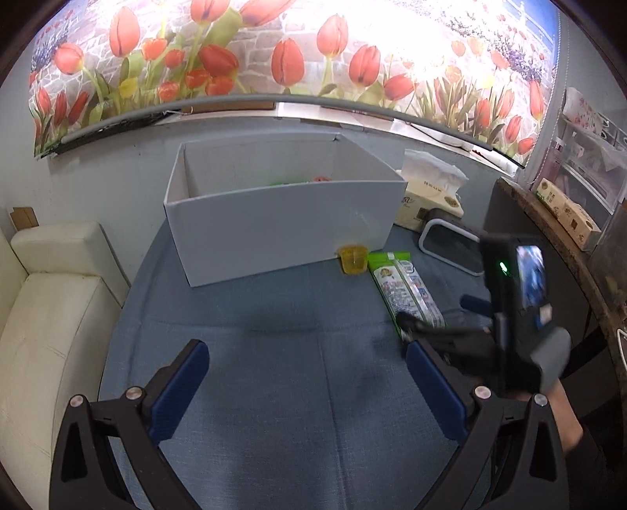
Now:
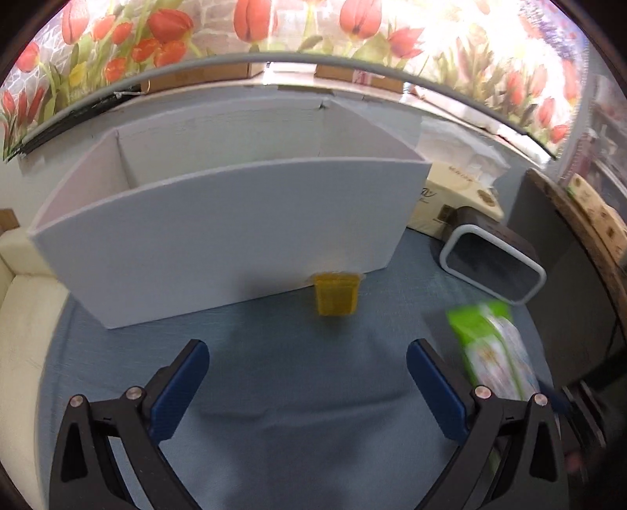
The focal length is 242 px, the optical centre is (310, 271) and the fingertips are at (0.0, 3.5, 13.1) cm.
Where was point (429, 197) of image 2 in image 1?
[410, 203]
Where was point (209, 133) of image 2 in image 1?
[256, 155]
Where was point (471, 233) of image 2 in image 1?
[438, 224]
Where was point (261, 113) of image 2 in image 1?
[294, 143]
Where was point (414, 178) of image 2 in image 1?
[396, 192]
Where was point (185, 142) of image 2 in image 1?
[237, 161]
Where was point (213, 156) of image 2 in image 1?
[257, 172]
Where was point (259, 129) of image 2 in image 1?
[291, 155]
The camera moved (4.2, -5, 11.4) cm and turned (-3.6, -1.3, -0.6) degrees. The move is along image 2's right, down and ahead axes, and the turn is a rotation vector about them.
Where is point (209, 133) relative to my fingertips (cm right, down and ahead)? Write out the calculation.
Same point in image 1: (256, 155)
Lens distortion: too large to triangulate
Depth by eye ≈ 24.1 cm
Right of the camera ≈ -12.2 cm
Down from the camera ≈ -16.7 cm
Offset = (right, down, depth) − fingertips = (-12.2, -16.7, 24.1) − (0.0, 3.5, 13.1) = (-12.2, -20.2, 11.0) cm
Would closing now pinch that exact spot? no
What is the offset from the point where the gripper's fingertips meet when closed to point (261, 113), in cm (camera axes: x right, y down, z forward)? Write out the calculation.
Same point in image 1: (294, 143)
Lens distortion: too large to triangulate
Depth by eye ≈ 24.7 cm
Right of the camera ≈ -5.9 cm
Down from the camera ≈ -19.4 cm
Offset = (right, down, depth) − fingertips = (-5.9, -19.4, 24.7) − (0.0, 3.5, 13.1) = (-5.9, -22.9, 11.6) cm
Would closing now pinch that exact spot? no
